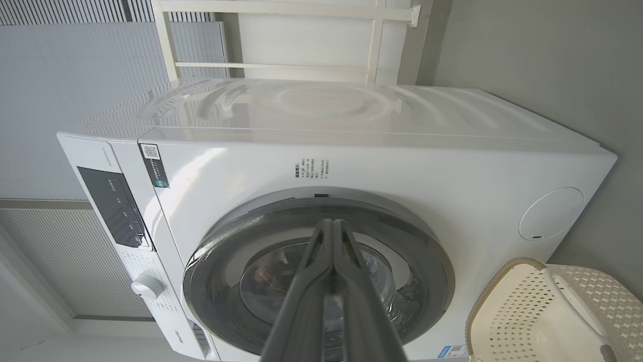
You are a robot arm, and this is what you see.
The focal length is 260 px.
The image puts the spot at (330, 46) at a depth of 99.2 cm.
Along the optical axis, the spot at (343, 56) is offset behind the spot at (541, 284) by 60.4 cm.
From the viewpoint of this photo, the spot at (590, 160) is 33.4 cm away.
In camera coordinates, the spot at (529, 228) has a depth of 39.3 cm.
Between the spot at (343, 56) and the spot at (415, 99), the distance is 58.0 cm.
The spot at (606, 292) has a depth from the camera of 31.0 cm.
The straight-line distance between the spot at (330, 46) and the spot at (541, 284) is 95.1 cm.
